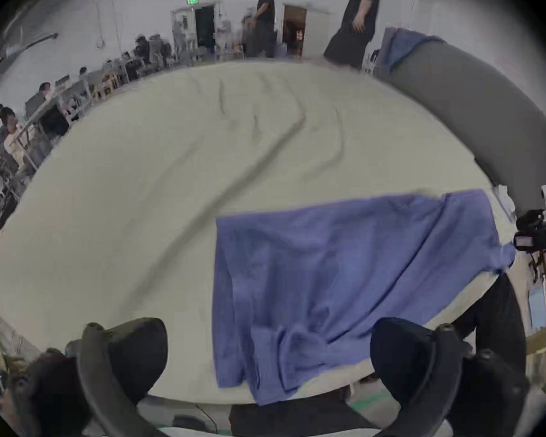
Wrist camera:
the spot at (195, 115) camera distance (inches): 14.5
the spot at (159, 244) z distance from camera (inches): 7.3
the spot at (263, 100) distance from lens (inches): 16.5
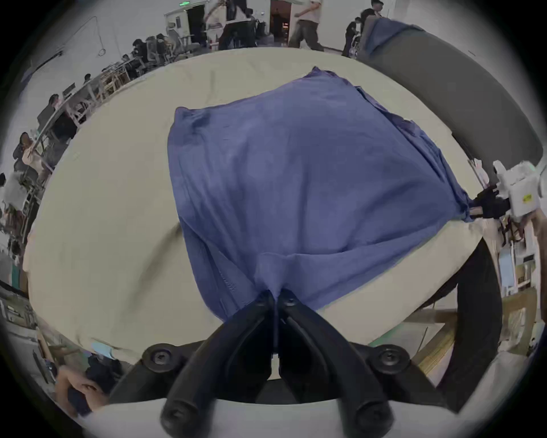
the spot at (167, 97) camera distance (inches): 13.4
the spot at (273, 78) z distance from camera (inches): 14.8
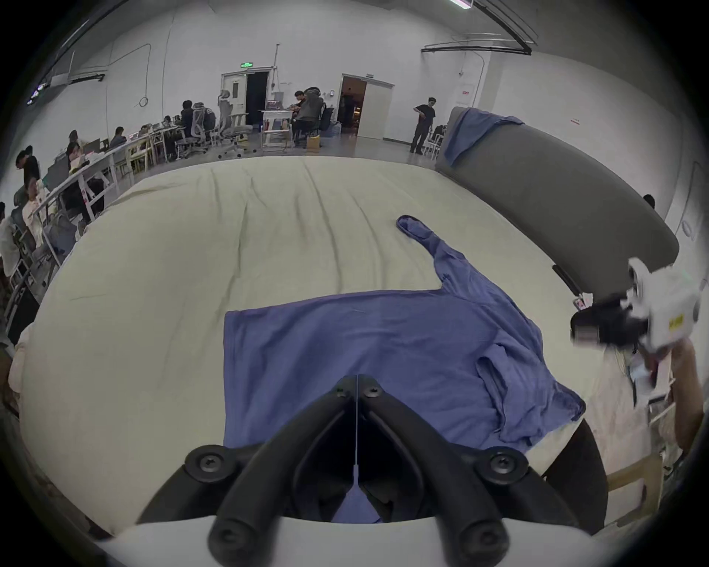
the spot at (350, 299) camera distance (inches): 13.5
the spot at (187, 196) z distance from camera (inches): 21.3
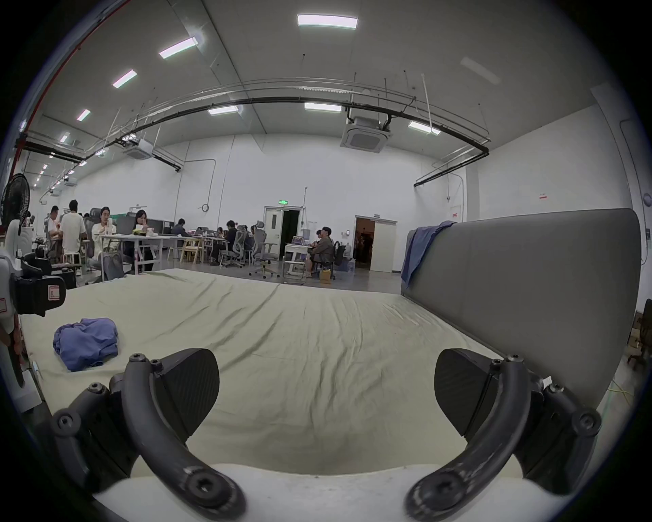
the spot at (177, 306) camera distance (inches): 26.0
the spot at (182, 248) z distance from camera (inches): 173.4
